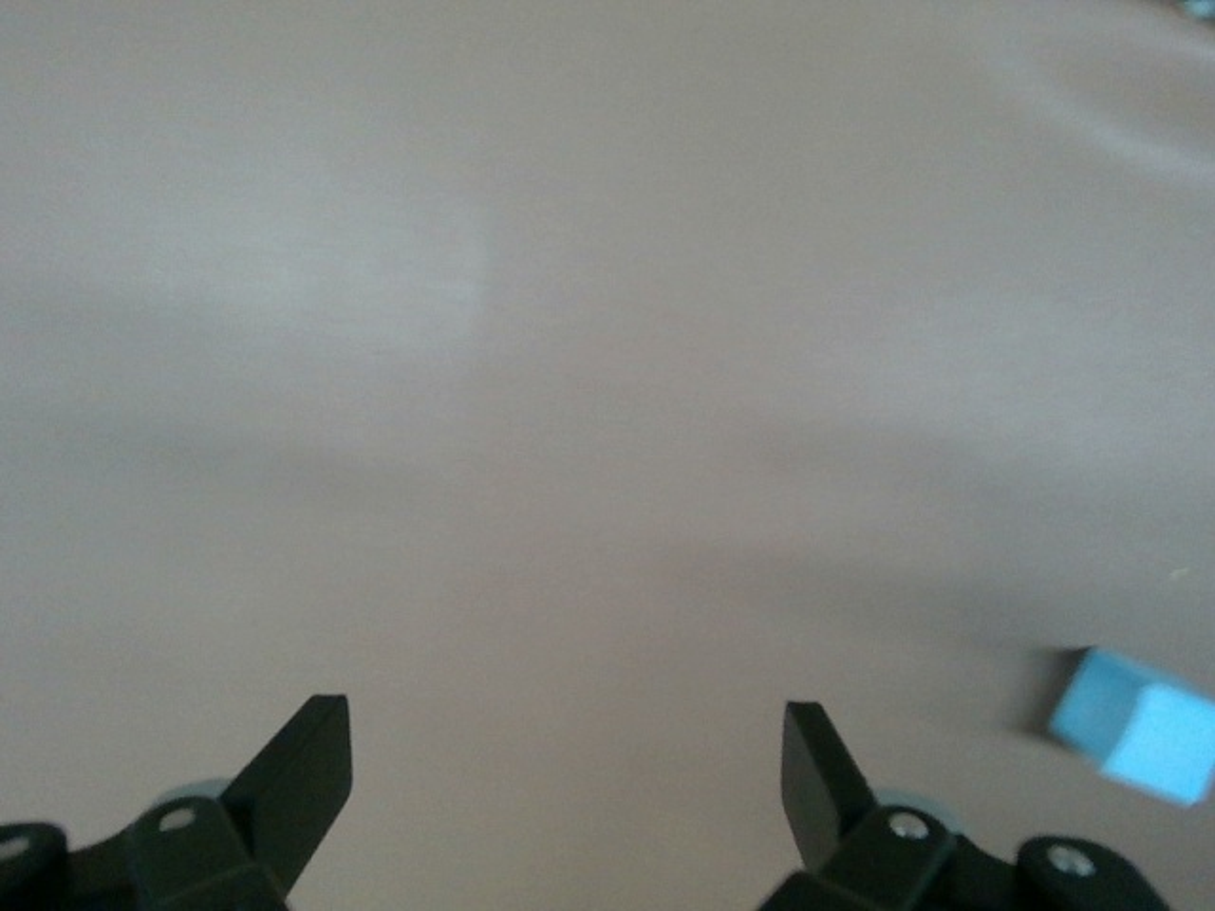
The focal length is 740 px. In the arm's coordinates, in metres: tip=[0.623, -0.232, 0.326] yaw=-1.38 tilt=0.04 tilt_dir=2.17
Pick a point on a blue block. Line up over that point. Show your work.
Blue block: pixel (1128, 712)
Going straight down, the gripper lands at: (616, 505)
Error right in the image: about 0.302 m
Error up in the image: about -0.117 m
Image right, in the arm's axes = (cos(yaw), sin(yaw)) = (cos(-1.38), sin(-1.38)) = (0.190, -0.982)
Image up, in the arm's axes = (-sin(yaw), cos(yaw)) = (0.982, 0.190)
Move = error right * image right + error up * image up = 0.302 * (0.190, -0.982) + (-0.117) * (0.982, 0.190) = (-0.058, -0.319) m
New position = tip + move = (0.623, -0.232) + (-0.058, -0.319) = (0.565, -0.551) m
Distance to move = sqrt((-0.058)^2 + (-0.319)^2) = 0.324 m
Lined up before moving (within 0.02 m)? 0.324 >= 0.02, so no
